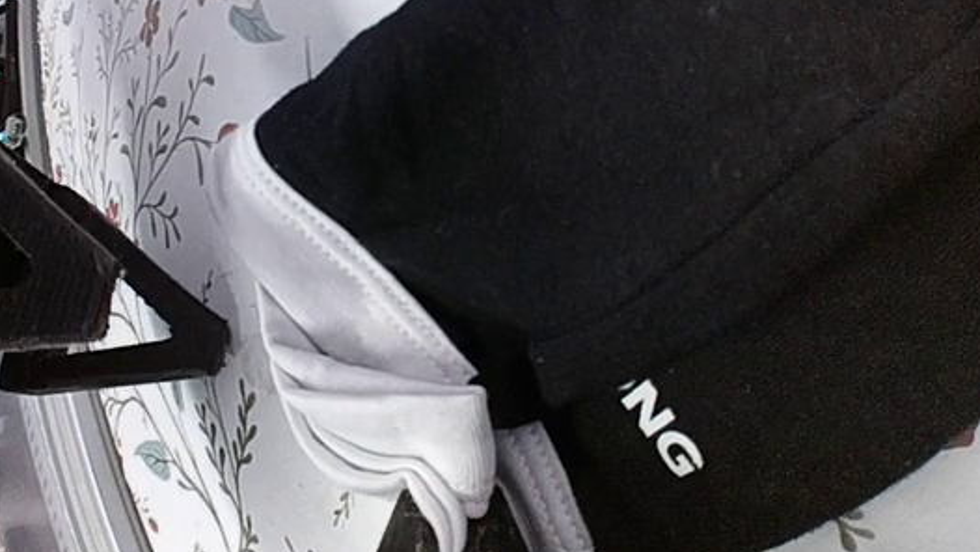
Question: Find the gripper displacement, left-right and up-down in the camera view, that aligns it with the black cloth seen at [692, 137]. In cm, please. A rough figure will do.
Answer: 3cm right and 6cm up to line up with the black cloth seen at [692, 137].

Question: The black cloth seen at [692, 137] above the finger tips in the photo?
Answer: Yes.

